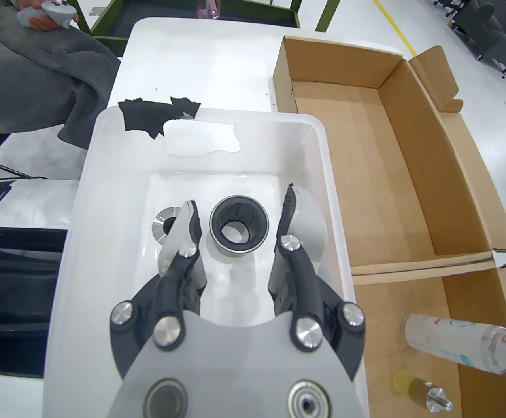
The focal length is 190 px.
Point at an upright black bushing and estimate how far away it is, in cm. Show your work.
Location: (259, 229)
Edges: (229, 196), (248, 252)
Apparent size = sqrt((248 - 229)**2 + (252 - 196)**2) = 59 px
Physical size ~ 5.1 cm
Distance = focal length * physical size / apparent size = 190 * 5.1 / 59 = 16.4 cm
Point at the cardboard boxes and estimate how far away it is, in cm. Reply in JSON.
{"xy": [395, 166], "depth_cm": 28.5}
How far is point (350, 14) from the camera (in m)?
1.698
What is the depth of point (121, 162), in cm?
19.0
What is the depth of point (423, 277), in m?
0.166
